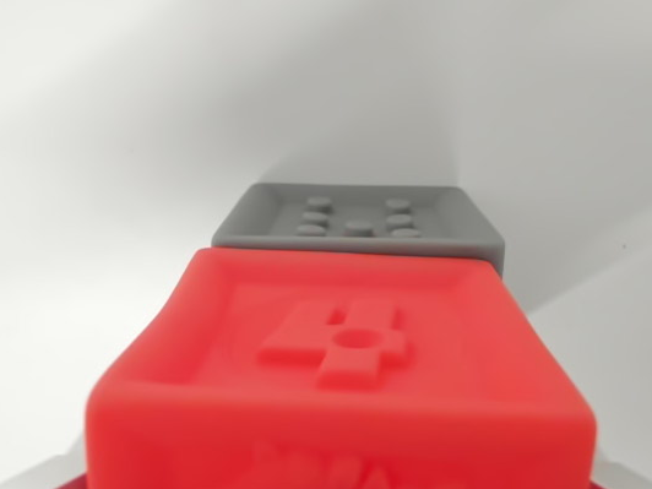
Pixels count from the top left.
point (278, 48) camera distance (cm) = 15.6
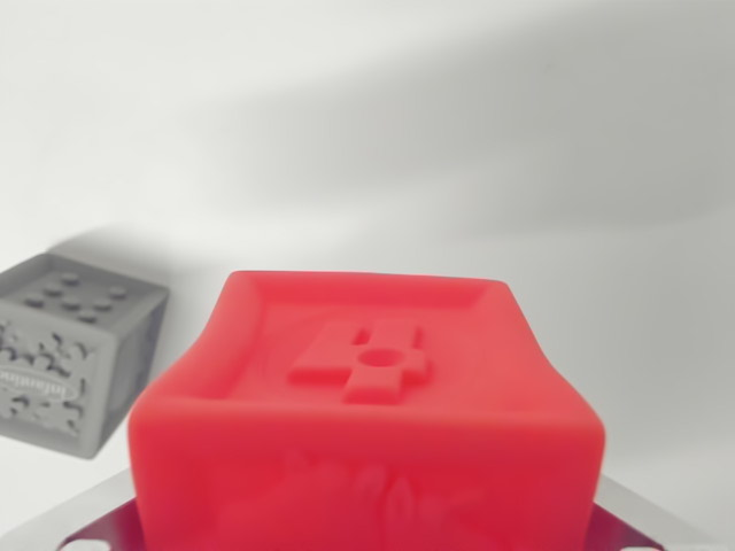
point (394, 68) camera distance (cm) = 22.7
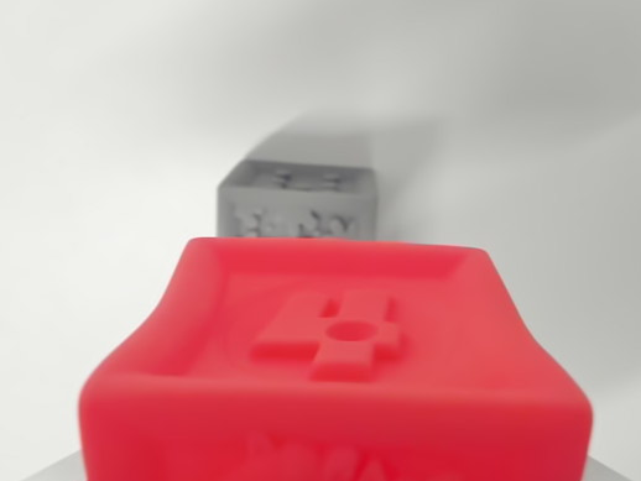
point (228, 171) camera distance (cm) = 26.4
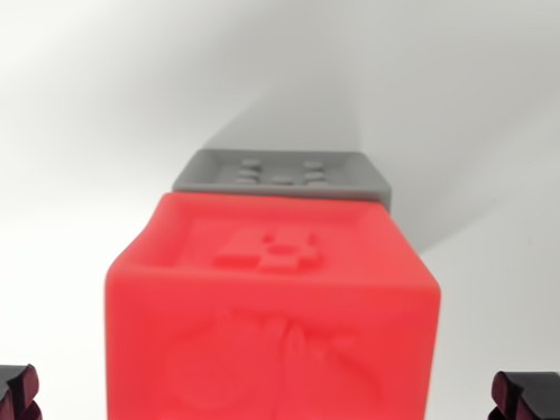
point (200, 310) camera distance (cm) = 9.2
